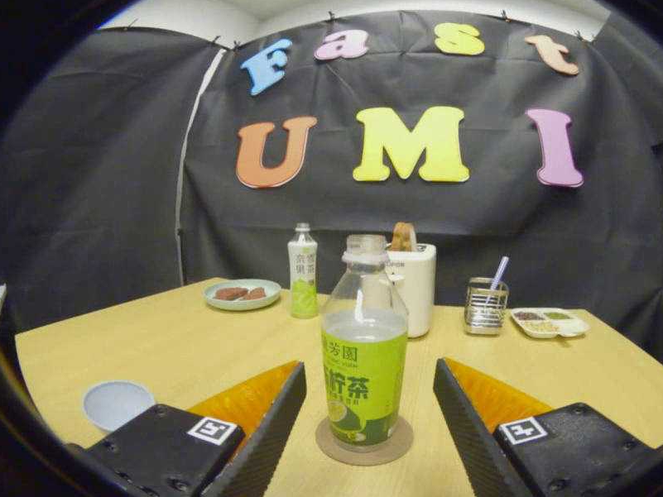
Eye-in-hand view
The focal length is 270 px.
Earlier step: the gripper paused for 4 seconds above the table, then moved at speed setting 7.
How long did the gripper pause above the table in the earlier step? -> It paused for 4 seconds.
How far does the small divided dish at (550, 322) lie from the point of view of this shot? (in inches) Round it. Digits only. -> 14
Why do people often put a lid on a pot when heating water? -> A lid keeps the heat in, so the water boils sooner.
Estimate the distance from the camera to the plate at (242, 294). (in inches) Round it. Digits only. -> 26
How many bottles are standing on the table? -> Two bottles
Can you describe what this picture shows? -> A gripper with two orange and black fingers reaches toward a bottle with a green label on a wooden table, with dishes, another bottle and a white appliance behind it, and colourful letters on a black backdrop.
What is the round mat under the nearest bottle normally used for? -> It protects the table from moisture and marks left by drinks.
The spot at (503, 88): less than 50 inches from camera? -> Yes
